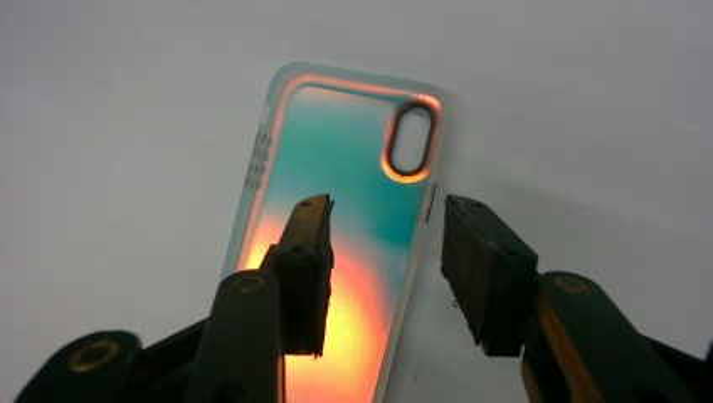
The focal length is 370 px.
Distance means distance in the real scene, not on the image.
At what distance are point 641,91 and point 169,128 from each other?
19.1 centimetres

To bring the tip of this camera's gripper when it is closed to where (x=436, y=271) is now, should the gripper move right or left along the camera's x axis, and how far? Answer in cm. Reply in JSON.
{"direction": "right", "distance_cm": 2.2}

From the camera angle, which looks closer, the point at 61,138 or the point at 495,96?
the point at 495,96

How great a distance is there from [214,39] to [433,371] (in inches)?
6.60

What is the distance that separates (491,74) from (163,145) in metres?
0.143

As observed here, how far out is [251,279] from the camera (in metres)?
0.071

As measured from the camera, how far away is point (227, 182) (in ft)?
0.516

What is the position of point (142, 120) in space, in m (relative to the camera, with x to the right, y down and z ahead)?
(-0.097, -0.037, 0.165)

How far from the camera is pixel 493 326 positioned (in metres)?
0.075

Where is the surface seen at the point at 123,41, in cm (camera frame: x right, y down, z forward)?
(-10.9, -7.5, 16.9)

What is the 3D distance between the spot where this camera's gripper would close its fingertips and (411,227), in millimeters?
34

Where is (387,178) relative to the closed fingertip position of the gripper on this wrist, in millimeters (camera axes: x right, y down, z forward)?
(4, -15, 34)

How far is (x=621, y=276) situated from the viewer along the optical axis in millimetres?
131

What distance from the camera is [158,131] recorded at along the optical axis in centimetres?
16.4

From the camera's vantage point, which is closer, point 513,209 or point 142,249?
point 513,209

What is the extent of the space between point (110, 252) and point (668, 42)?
9.52 inches

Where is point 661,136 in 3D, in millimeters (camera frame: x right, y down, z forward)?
(111, -23, 132)

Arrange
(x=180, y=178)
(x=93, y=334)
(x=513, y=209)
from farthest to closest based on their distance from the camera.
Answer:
(x=180, y=178) > (x=513, y=209) > (x=93, y=334)

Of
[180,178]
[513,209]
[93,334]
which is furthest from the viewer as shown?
[180,178]

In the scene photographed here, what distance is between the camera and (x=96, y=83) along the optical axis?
0.170 m

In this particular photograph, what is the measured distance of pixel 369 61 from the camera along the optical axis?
0.493ft

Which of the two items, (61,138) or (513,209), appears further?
(61,138)

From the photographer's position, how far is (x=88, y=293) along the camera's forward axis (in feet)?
0.541

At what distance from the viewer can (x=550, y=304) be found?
0.064 metres

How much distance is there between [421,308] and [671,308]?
88 millimetres

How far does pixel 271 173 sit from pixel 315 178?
0.76 inches

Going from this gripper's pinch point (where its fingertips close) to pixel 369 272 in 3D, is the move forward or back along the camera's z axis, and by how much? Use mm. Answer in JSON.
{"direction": "forward", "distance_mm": 33}
